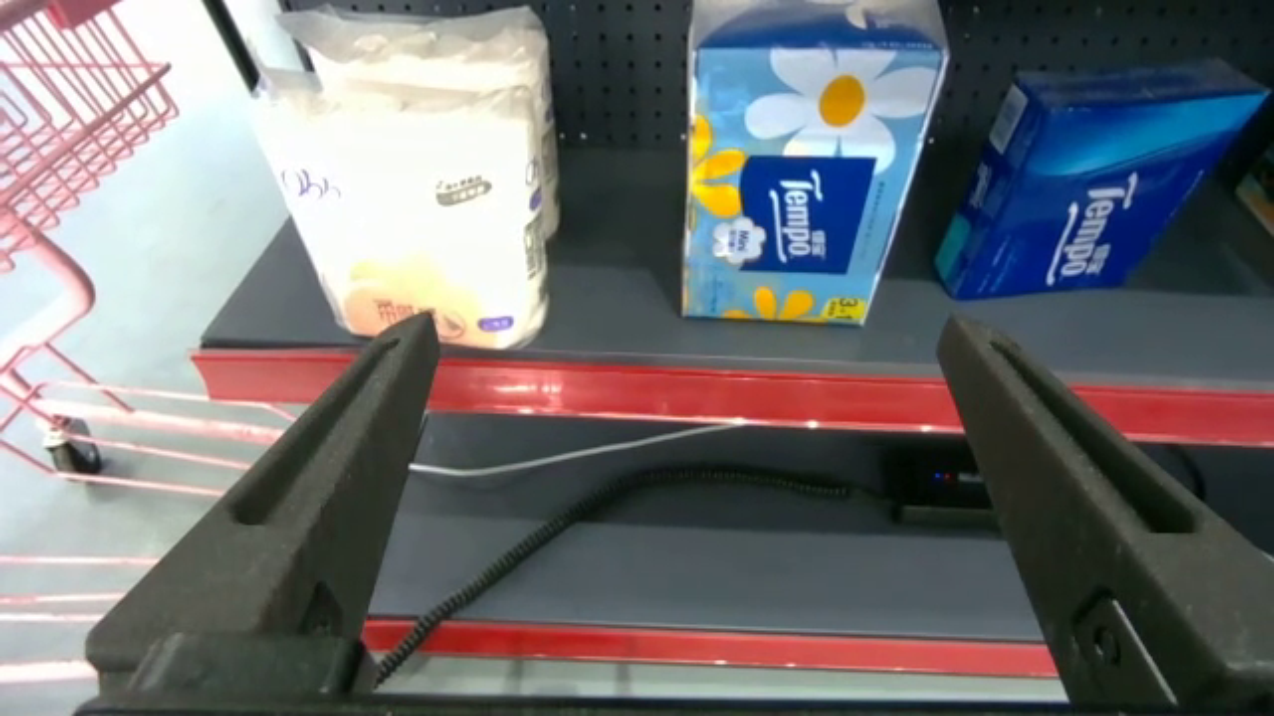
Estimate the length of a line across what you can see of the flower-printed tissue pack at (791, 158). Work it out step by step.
Physical size ~ 13.2 cm
Edges: (689, 156), (916, 162)
Apparent size = sqrt((916 - 689)**2 + (162 - 156)**2) = 227 px
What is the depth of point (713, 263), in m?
0.444
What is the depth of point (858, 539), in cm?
79.2
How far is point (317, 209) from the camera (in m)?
0.404
